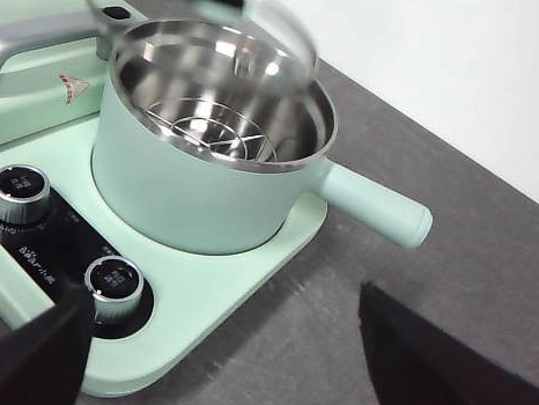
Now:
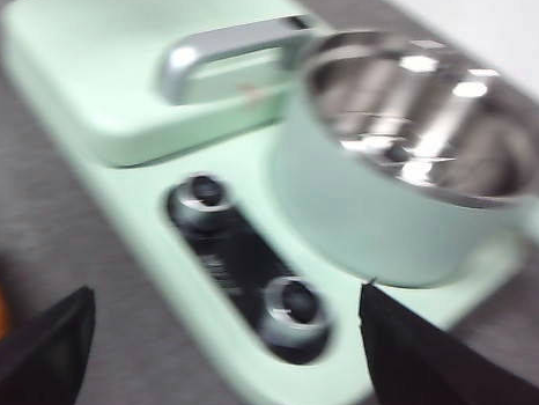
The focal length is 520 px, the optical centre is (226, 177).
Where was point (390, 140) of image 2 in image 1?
[206, 122]
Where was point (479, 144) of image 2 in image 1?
[281, 120]
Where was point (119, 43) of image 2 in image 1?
out of view
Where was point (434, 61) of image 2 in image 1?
[235, 47]
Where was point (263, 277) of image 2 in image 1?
[84, 261]
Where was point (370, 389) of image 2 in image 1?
[190, 350]
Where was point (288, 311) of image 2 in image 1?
[105, 289]
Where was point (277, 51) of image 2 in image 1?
[94, 41]
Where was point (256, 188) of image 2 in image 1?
[80, 177]
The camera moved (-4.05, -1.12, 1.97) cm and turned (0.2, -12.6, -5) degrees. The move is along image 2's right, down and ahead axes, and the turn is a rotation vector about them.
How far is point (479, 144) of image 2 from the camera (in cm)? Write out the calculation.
Same point in image 1: (281, 120)
Lens distortion: small
With the camera's turn undone = (281, 120) rotated by (-0.2, 12.6, 5) degrees = (406, 129)
Shift in x = 406 − 479 = -73 px
Pixels from centre = 406 − 226 = 180 px
Depth = (focal length × move right − pixels from centre × move ahead) ÷ shift = (520 × (-4.05) − 180 × 1.97) ÷ (-73) = (-2106 − 354.6) ÷ (-73) = -2460.6 ÷ (-73) = 33.7 cm
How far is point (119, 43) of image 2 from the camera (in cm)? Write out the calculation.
Same point in image 1: out of view, so can't triangulate
Depth by eye ≈ 38.3 cm
